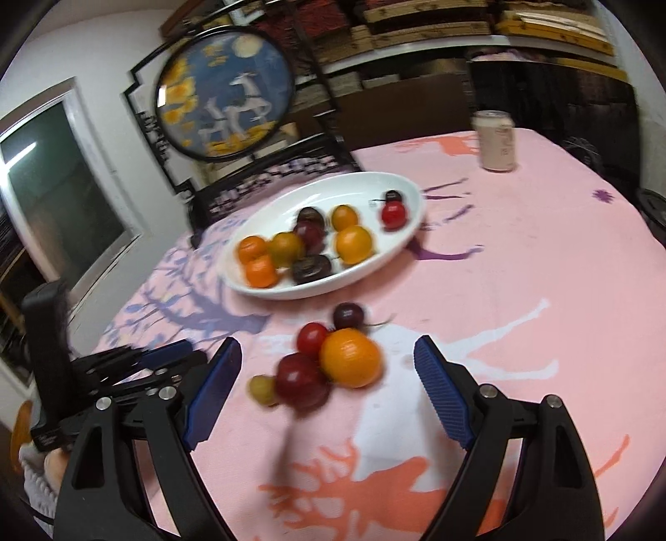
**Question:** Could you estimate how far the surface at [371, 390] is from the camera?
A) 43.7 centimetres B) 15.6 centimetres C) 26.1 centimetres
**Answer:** B

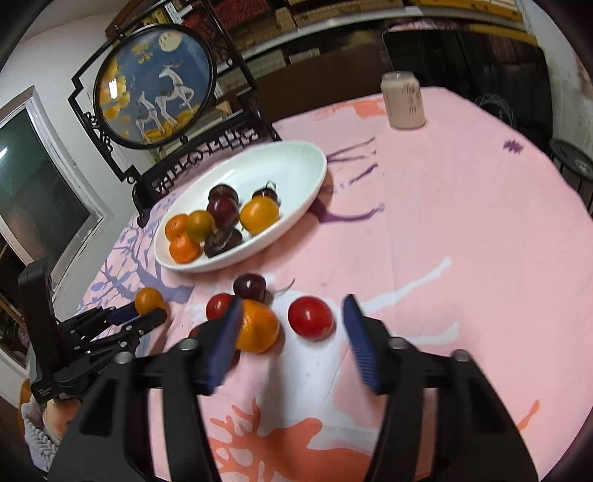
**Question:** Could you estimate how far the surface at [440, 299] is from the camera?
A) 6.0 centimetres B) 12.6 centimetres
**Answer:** B

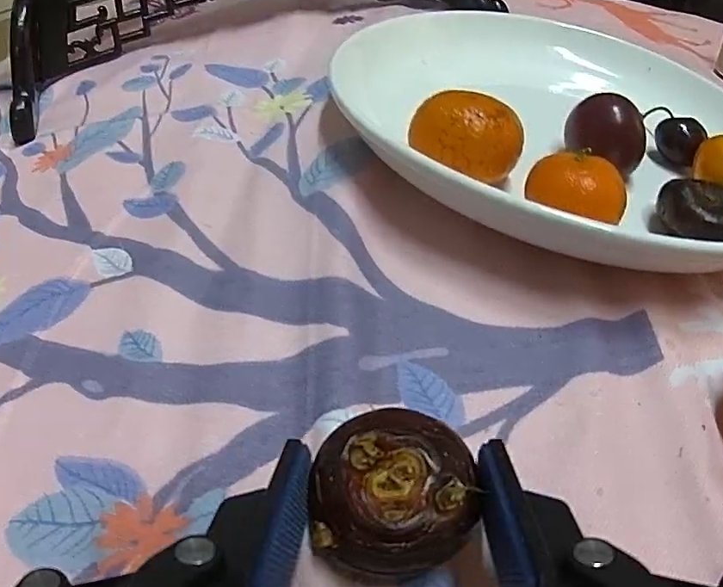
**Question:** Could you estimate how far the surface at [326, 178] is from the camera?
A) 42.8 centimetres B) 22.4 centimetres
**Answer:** B

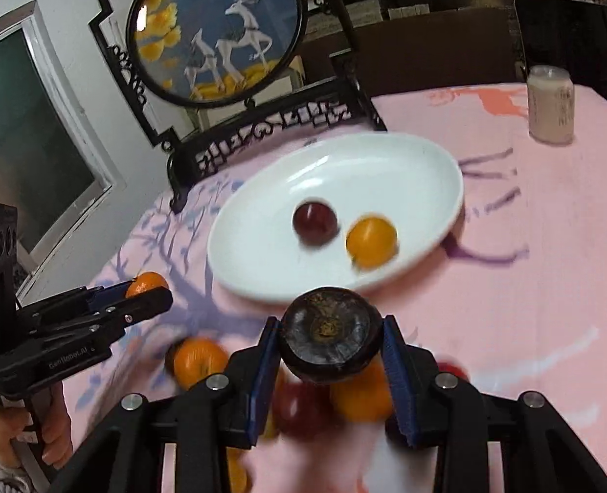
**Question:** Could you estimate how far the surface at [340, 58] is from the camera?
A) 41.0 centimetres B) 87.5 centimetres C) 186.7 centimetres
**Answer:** A

